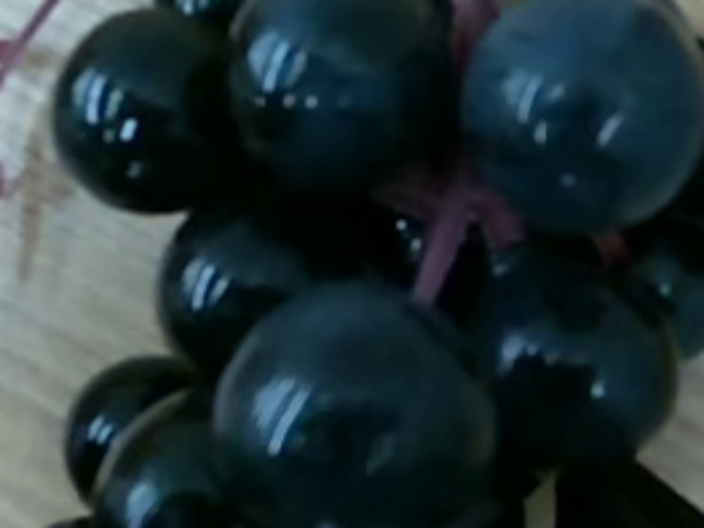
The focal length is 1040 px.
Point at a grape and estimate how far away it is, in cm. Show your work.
Pixel: (378, 328)
Edges: (246, 519), (465, 347)
Size in the image = √((465 - 246)² + (519 - 347)²) = 278 px
Actual size ≈ 2.1 cm
Distance from the camera = focal length × actual size / size in the image = 1040 × 2.1 / 278 = 7.9 cm
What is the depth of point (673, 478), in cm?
12.9
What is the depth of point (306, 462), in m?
0.074
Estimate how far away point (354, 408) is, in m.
0.074
